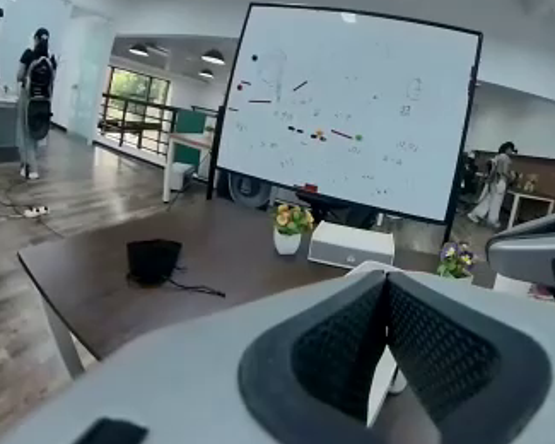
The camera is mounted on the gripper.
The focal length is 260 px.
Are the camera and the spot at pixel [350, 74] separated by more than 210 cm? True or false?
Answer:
False
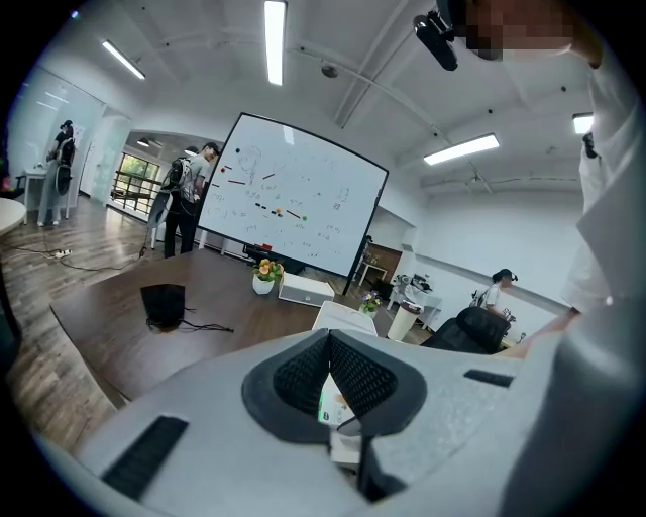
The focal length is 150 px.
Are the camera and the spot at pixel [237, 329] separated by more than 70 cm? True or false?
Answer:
False
